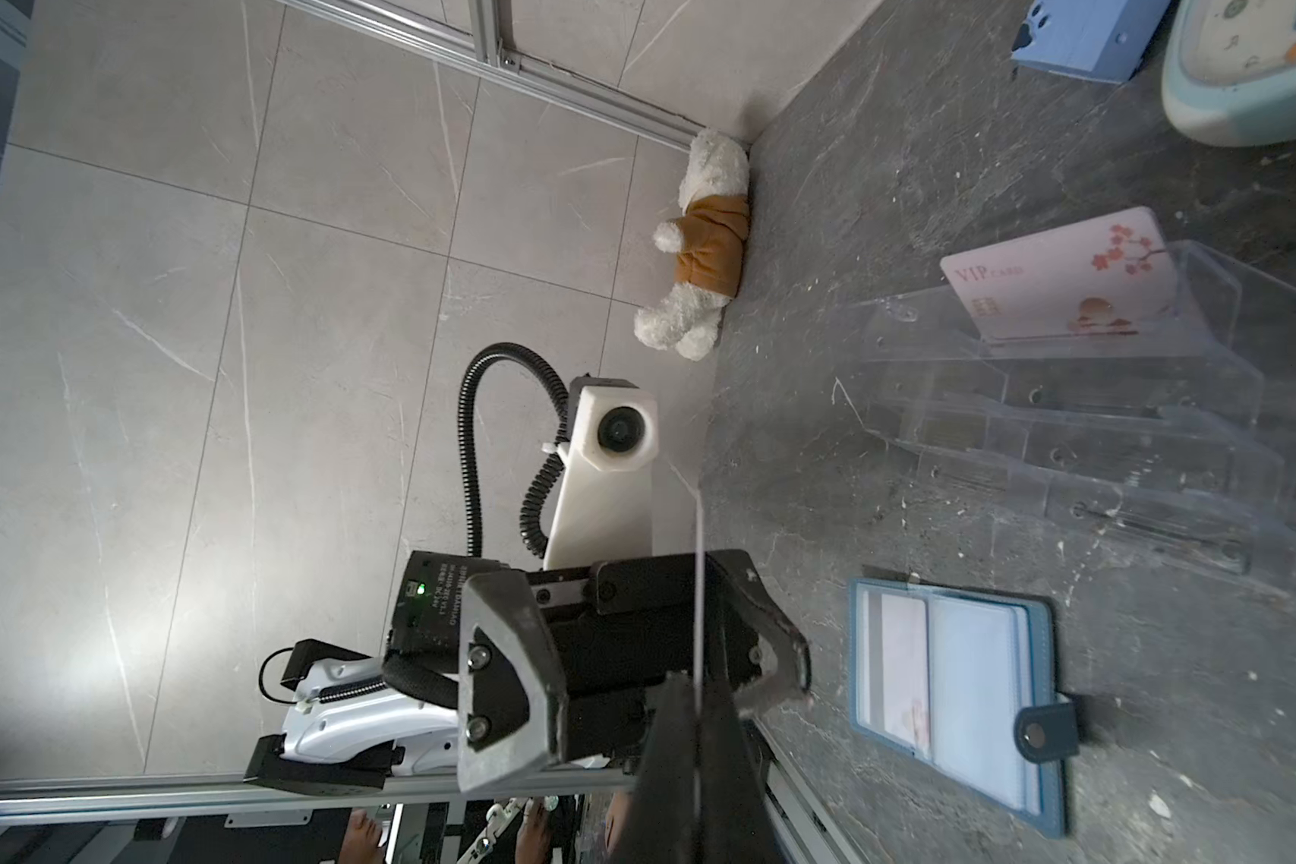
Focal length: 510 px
**Question:** how long the pale pink credit card in real life
(A) 7.9 cm
(B) 11.7 cm
(C) 5.3 cm
(D) 17.4 cm
**Answer:** A

**Question:** Need depth of the pale pink credit card from the camera.
(A) 18.7 cm
(B) 4.5 cm
(C) 9.2 cm
**Answer:** A

